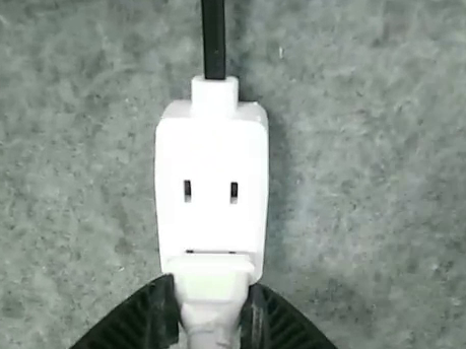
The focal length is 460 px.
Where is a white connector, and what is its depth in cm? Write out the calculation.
Location: (211, 171)
Opposite edges: (158, 233), (264, 233)
Size in the image = 264 - 158 = 106 px
True size ≈ 2.8 cm
Depth = focal length × true size / size in the image = 460 × 2.8 / 106 = 12.2 cm
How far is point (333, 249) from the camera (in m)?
0.144
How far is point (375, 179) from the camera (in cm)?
13.1
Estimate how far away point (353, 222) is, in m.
0.139
